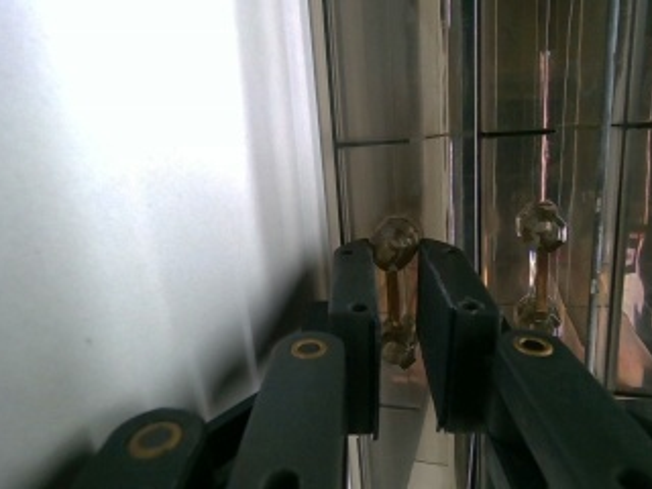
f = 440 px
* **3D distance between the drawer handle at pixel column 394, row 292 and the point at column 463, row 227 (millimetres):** 22
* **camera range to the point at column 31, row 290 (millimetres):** 46
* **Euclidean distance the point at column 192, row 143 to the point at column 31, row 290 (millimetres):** 31
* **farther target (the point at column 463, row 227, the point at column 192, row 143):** point at column 463, row 227
